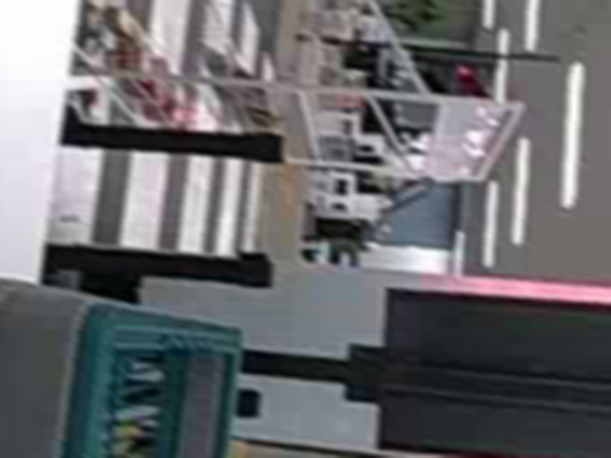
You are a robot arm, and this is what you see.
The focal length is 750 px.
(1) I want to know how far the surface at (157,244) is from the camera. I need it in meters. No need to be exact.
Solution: about 3.7 meters
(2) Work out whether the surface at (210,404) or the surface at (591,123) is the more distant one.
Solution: the surface at (591,123)
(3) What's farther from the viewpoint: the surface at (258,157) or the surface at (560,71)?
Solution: the surface at (560,71)
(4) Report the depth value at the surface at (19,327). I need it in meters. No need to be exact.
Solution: about 0.3 meters
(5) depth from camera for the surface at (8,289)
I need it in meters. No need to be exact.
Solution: about 0.3 meters
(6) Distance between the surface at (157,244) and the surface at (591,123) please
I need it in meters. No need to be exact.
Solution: about 3.5 meters
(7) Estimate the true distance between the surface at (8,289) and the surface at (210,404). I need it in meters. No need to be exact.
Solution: about 0.3 meters
